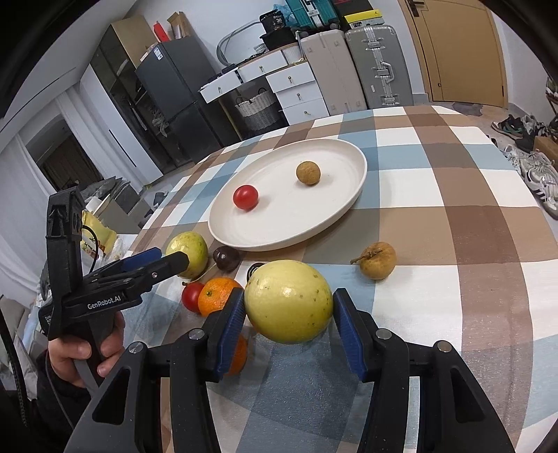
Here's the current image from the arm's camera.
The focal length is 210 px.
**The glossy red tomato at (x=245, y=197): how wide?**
Probably around 3.3 cm.

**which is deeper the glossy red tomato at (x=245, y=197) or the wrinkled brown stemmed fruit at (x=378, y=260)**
The glossy red tomato is the more distant one.

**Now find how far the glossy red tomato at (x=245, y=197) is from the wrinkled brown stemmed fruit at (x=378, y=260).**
Straight line: 17.6 cm.

